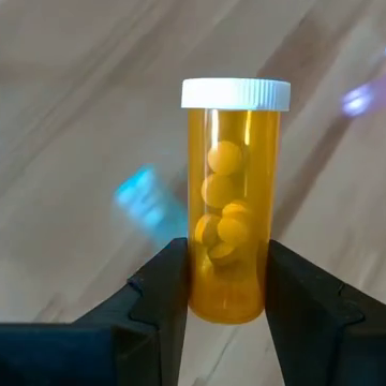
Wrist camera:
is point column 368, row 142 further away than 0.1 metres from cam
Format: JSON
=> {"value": true}
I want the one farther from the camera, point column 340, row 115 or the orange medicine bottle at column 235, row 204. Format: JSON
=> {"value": "point column 340, row 115"}
